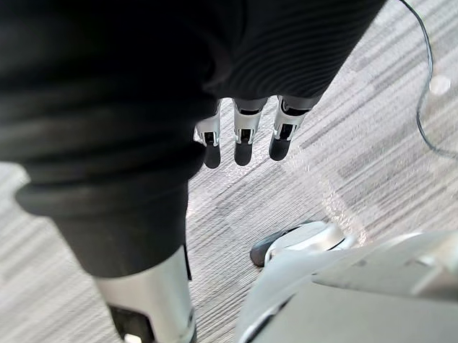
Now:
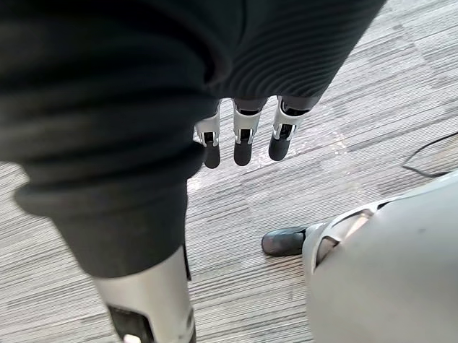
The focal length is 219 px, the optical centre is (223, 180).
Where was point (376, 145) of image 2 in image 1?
[323, 133]
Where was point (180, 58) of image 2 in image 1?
on the gripper
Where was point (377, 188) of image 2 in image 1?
[337, 171]
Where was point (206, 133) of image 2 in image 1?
on the gripper
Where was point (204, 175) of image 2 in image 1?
hidden
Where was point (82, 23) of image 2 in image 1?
on the gripper
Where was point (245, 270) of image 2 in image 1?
[244, 289]
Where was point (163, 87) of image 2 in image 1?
on the gripper
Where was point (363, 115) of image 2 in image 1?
hidden
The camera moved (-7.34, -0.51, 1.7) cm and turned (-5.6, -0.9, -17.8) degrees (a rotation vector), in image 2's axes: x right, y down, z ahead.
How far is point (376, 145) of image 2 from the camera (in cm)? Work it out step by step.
Match in image 1: (323, 133)
Lens distortion: small
Without the rotation = (323, 133) rotated by (5.6, 0.9, 17.8) degrees = (342, 145)
Parallax in x = 342 - 376 = -34 px
Pixels from centre = 342 - 223 = 119 px
Depth = (focal length * move right - pixels from centre * move ahead) / parallax = (219 * (-7.34) - 119 * 1.7) / (-34) = (-1607.46 - 202.3) / (-34) = -1809.76 / (-34) = 53.2 cm
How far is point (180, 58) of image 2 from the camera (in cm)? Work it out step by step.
Match in image 1: it moves with the camera, so can't triangulate
Estimated depth ~ 4.7 cm
